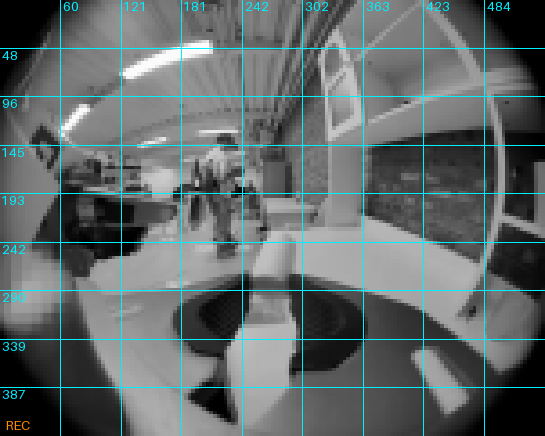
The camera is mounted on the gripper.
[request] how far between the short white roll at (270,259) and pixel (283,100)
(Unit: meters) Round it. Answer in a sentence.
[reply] The Euclidean distance from the short white roll at (270,259) to pixel (283,100) measures 2.6 metres.
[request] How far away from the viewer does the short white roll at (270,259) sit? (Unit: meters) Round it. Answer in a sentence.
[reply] The distance between the lens and the short white roll at (270,259) is 0.1 metres.
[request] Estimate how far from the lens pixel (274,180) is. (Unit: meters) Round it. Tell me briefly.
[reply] By my estimate, pixel (274,180) is 2.7 metres from the camera.
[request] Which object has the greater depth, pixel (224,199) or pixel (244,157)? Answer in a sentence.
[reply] Of pixel (224,199) and pixel (244,157), the camera is farther from pixel (244,157).
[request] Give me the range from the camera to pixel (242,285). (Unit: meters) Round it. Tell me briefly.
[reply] Pixel (242,285) is at a depth of 0.1 metres.
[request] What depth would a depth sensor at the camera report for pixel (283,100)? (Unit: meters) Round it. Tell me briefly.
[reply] The range from the camera to pixel (283,100) is 1.8 metres.
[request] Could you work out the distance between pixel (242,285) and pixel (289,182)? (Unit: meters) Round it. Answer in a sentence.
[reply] The direct distance between pixel (242,285) and pixel (289,182) works out to 2.9 metres.
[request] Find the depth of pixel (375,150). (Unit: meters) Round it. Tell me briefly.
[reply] The camera is separated from pixel (375,150) by 0.6 metres.
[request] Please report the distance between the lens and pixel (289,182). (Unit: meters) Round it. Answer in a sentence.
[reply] The estimated depth of pixel (289,182) from the camera is 2.8 metres.
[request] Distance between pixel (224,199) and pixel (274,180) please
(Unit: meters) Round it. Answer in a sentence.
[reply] Measured in 3D, the distance from pixel (224,199) to pixel (274,180) is 1.4 metres.
